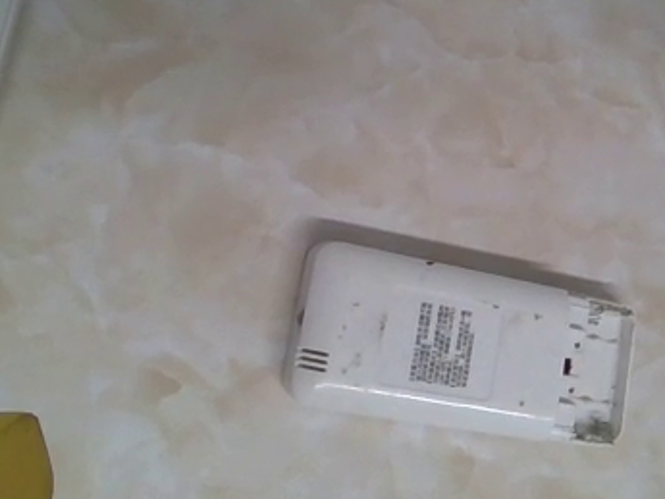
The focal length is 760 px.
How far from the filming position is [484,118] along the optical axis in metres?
0.280

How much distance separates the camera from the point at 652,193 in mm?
302

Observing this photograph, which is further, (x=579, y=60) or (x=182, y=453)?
(x=579, y=60)

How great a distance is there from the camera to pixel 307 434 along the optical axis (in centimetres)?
25.5

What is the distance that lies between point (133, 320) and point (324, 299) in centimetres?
5.9

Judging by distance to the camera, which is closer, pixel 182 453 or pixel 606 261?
pixel 182 453

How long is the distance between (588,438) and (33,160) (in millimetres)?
210

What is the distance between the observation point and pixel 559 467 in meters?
0.283

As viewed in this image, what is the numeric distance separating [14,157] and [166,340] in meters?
0.073

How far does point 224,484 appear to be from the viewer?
0.247 metres

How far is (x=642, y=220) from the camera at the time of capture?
11.80 inches

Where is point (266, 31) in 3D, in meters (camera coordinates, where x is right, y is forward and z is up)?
(-0.023, 0.257, 0.075)

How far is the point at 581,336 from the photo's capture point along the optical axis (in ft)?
0.890

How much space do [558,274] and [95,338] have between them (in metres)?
0.166

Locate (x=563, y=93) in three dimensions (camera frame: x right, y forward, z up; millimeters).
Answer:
(91, 292, 62)

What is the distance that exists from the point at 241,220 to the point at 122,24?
74mm

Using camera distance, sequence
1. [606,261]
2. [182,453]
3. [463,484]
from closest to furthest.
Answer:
1. [182,453]
2. [463,484]
3. [606,261]

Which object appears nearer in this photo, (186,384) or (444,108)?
(186,384)

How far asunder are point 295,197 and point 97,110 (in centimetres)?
6.9

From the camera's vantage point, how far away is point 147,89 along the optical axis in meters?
0.244

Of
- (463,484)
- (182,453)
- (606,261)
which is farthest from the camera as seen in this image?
(606,261)

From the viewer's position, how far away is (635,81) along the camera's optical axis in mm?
302

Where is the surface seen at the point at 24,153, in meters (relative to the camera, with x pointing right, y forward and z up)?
(-0.094, 0.233, 0.030)
